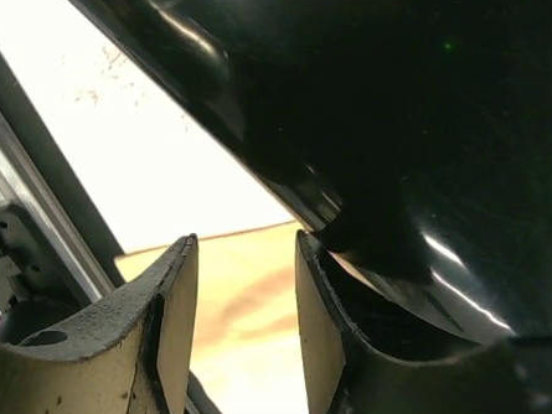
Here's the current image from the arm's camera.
depth to pixel (75,83): 28.1 cm
d(pixel (37,78), pixel (515,329)): 27.9 cm
depth reading for pixel (37,78): 28.0 cm
deeper object, pixel (129,77) vs pixel (31,309): pixel (31,309)
pixel (515,329) vs pixel (143,241) farther: pixel (143,241)
pixel (114,155) z-depth: 30.5 cm
